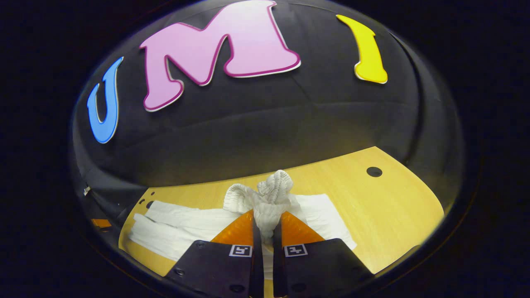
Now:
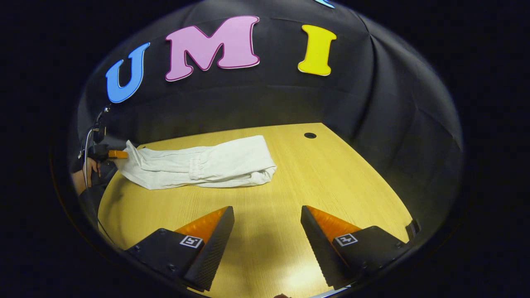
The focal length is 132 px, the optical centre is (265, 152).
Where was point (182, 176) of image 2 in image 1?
hidden
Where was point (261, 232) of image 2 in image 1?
out of view
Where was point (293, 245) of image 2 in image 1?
out of view
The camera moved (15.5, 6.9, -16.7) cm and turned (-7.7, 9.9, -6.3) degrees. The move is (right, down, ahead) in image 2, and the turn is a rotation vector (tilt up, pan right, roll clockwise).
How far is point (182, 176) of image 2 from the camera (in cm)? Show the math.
In image 1: hidden, so can't triangulate
Depth by eye ≈ 35.0 cm
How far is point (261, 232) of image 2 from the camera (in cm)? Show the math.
In image 1: out of view, so can't triangulate
Depth by eye ≈ 23.3 cm
